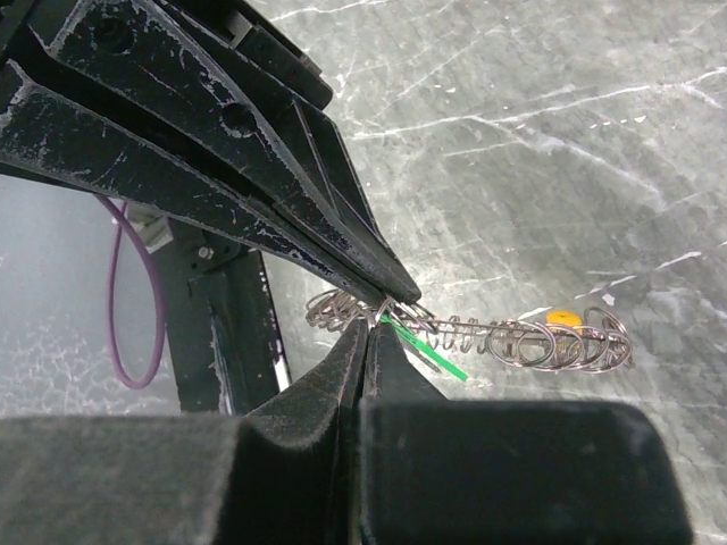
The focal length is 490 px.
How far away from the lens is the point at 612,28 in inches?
13.75

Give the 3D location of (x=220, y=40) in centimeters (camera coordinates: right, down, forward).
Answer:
(-4.0, -6.5, 13.9)

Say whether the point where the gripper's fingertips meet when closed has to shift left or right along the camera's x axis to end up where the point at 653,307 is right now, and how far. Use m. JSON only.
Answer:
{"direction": "right", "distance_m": 0.187}

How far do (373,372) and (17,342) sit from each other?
2.078 ft

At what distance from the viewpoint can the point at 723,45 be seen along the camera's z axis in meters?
0.316

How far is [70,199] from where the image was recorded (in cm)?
58.5

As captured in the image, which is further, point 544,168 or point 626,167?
point 544,168

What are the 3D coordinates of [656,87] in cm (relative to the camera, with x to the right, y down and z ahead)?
(20.4, -12.9, 33.0)

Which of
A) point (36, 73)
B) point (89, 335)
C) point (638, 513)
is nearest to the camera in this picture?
point (638, 513)

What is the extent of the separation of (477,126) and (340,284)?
27.3cm

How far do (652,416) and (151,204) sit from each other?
1.019 ft

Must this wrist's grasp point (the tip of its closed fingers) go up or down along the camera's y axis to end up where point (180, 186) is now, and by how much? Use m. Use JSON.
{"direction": "up", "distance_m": 0.041}

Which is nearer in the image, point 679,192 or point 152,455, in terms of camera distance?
point 152,455

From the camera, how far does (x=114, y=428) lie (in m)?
0.034

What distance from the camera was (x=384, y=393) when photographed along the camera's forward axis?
8.8 centimetres

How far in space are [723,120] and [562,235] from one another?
0.411 feet

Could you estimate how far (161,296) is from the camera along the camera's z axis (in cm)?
49.5

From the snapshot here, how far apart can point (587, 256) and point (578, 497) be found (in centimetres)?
33.6

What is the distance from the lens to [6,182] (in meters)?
0.652

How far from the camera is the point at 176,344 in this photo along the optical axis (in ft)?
1.564

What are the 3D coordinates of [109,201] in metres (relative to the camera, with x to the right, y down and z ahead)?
(-0.271, -0.076, 0.540)

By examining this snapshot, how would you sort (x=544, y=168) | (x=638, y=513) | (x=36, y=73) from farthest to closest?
(x=544, y=168) → (x=36, y=73) → (x=638, y=513)

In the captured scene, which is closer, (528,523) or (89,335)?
(528,523)

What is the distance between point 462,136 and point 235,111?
11.42 inches

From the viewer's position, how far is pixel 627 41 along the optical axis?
1.127 feet

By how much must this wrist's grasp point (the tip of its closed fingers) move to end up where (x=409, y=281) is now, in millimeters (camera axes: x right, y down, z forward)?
(13, -15, 22)

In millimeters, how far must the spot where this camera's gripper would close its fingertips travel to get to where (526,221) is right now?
243
